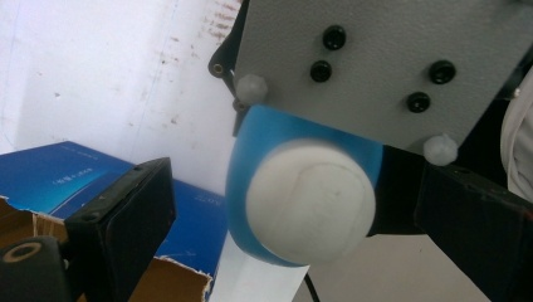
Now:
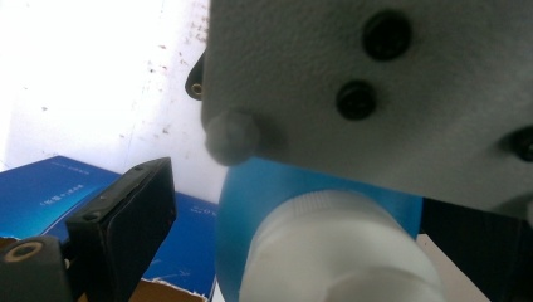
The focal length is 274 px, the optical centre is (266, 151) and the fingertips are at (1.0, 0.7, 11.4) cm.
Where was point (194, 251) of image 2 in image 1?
[199, 234]
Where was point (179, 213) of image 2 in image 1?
[181, 206]
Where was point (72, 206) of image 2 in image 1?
[82, 187]
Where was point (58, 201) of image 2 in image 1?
[69, 182]
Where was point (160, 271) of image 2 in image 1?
[168, 250]
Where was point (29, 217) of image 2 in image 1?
[42, 193]
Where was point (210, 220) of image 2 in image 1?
[214, 209]
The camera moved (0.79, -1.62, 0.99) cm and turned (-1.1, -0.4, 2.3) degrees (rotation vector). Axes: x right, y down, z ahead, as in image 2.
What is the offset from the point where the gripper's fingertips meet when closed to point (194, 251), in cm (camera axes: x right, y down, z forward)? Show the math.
Match in image 1: (199, 234)
Lens distortion: small
Without the rotation = (199, 234) rotated by (1.1, 0.4, -2.3) degrees = (205, 231)
Shift in y = 231 - 251 = -20 px
Pixels from centre = 231 - 151 = 80 px
Depth = (focal length · move down - pixels from centre · move ahead) / shift = (274 · (-1.62) - 80 · 0.99) / (-20) = (-443.88 - 79.2) / (-20) = -523.08 / (-20) = 26.2 cm
Right of the camera ≈ -7.0 cm
Down from the camera ≈ 9.6 cm
From the fingertips = (right, down, depth) - fingertips = (-7.0, 9.6, 26.2) - (1.0, 0.7, 11.4) = (-8.0, 8.9, 14.8) cm
Is that point where the fingertips would close? no
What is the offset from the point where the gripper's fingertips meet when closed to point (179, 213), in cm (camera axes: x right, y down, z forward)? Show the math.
Match in image 1: (181, 206)
Lens distortion: small
Without the rotation = (181, 206) rotated by (1.1, 0.4, -2.3) degrees = (186, 204)
Shift in y = 204 - 213 = -9 px, too small to triangulate
Depth ≈ 32.4 cm
Right of the camera = (x - centre x) · depth / focal length = (179 - 266) · 32.4 / 274 = -10.3 cm
Down from the camera = (y - centre y) · depth / focal length = (213 - 151) · 32.4 / 274 = 7.3 cm
From the fingertips = (right, down, depth) - fingertips = (-10.3, 7.3, 32.4) - (1.0, 0.7, 11.4) = (-11.3, 6.6, 21.0) cm
Is that point where the fingertips would close? no
